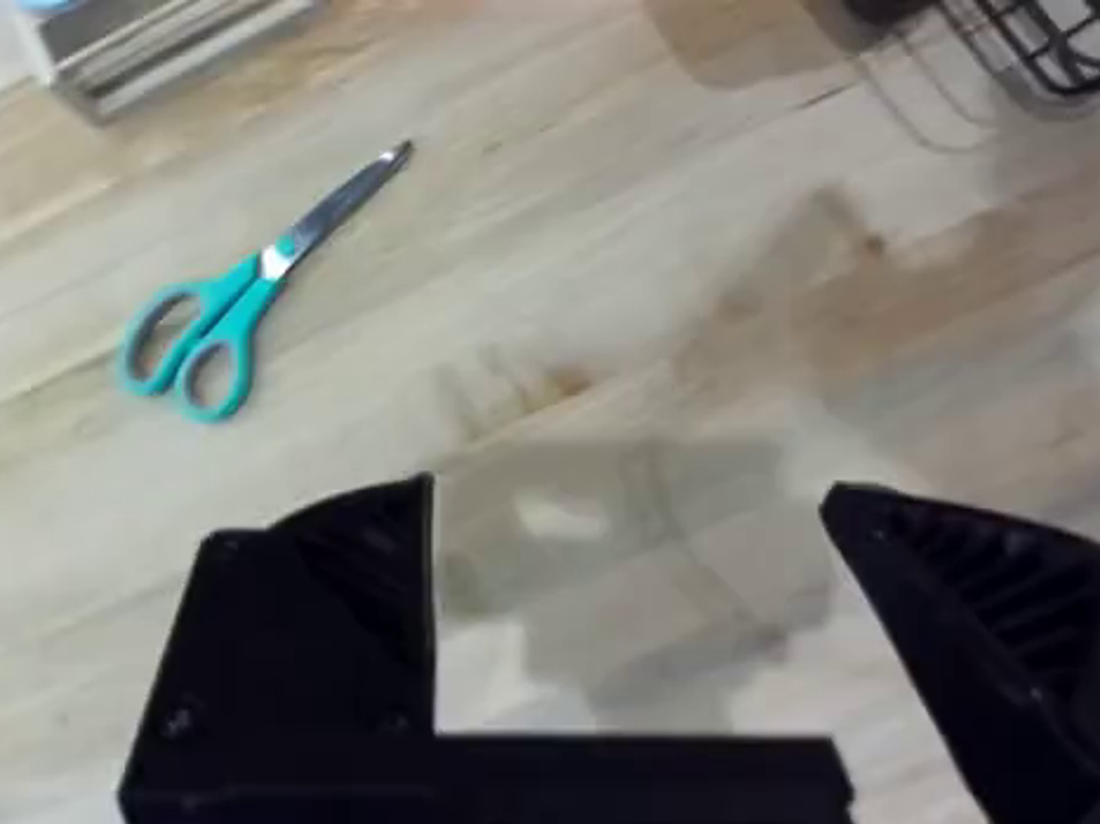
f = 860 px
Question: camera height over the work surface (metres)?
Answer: 0.458

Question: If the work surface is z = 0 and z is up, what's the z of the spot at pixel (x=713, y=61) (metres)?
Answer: 0.000

